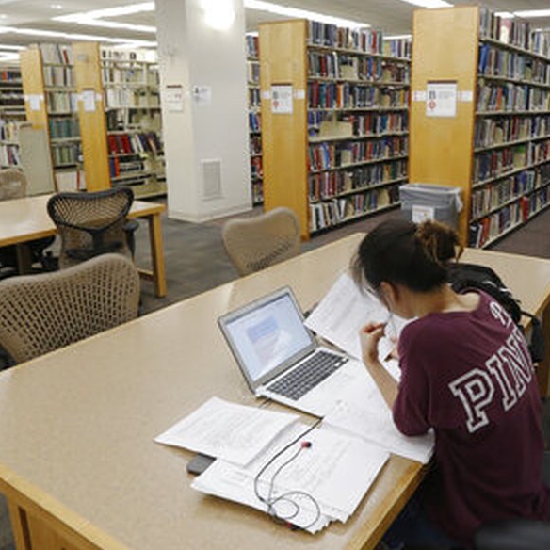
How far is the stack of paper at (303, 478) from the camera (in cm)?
114.2
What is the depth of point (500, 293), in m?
1.852
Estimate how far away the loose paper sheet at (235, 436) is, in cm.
131.0
